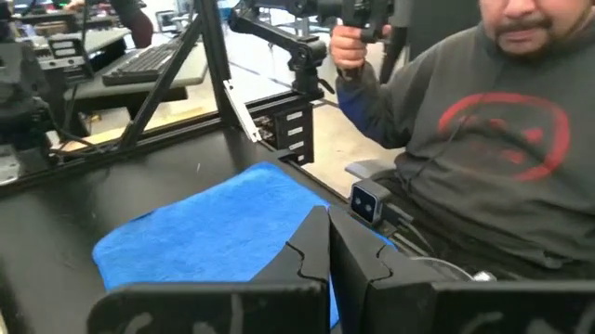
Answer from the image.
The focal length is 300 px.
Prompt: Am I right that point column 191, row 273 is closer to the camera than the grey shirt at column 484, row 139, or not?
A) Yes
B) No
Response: A) Yes

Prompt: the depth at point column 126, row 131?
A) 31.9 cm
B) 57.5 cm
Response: B) 57.5 cm

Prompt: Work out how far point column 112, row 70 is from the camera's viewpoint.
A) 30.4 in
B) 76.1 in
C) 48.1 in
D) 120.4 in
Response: A) 30.4 in

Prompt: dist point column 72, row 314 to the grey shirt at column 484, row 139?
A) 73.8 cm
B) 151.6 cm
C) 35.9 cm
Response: A) 73.8 cm

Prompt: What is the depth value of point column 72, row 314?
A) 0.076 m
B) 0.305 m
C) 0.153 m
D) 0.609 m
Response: B) 0.305 m

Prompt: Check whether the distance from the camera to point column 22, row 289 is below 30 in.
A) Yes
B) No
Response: A) Yes

